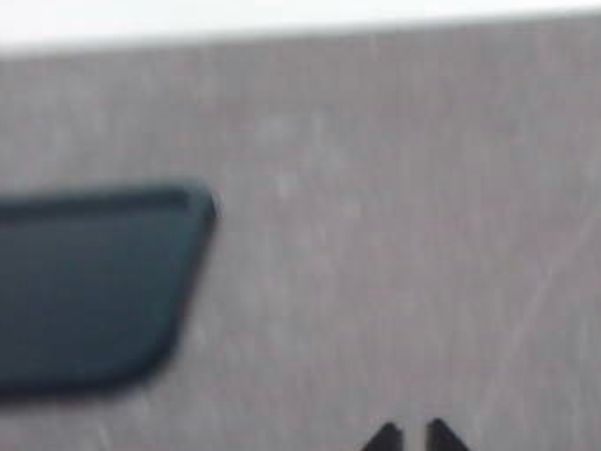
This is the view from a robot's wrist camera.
**Which is nearer to the camera, would you say: pixel x=30, y=154 or the black tray at x=9, y=296?**
The black tray at x=9, y=296

**Say how far pixel x=38, y=119 is from the black tray at x=9, y=296. Measure in inches.**
9.2 inches

**the camera and pixel x=38, y=119 less than 30 inches apart? (yes/no)**
Yes

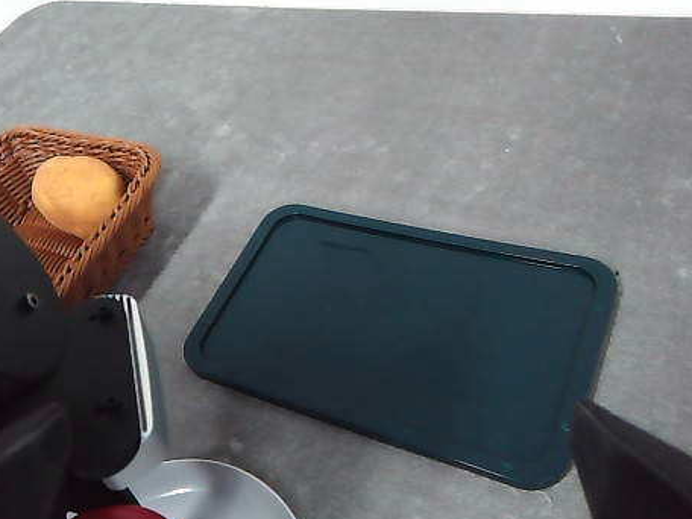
**Which is nearer to the camera, would you say: the grey tabletop at x=428, y=96 or the orange fruit at x=73, y=191?**
The orange fruit

**Say how far the dark green tray at x=405, y=339 is from the wicker basket at x=111, y=217. Measure in inches.**
9.4 inches

**the camera and the dark green tray at x=405, y=339 less than 24 inches apart? (yes/no)**
Yes

